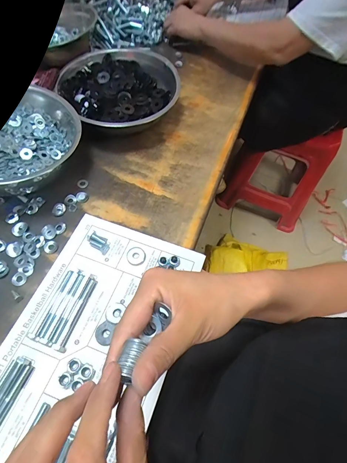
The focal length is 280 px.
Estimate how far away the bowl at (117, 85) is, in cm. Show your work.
Edge pixels: (54, 90), (179, 90)
True size ≈ 27.8 cm
Apparent size = 179 − 54 = 125 px
Depth = focal length × true size / apparent size = 280 × 27.8 / 125 = 62.3 cm
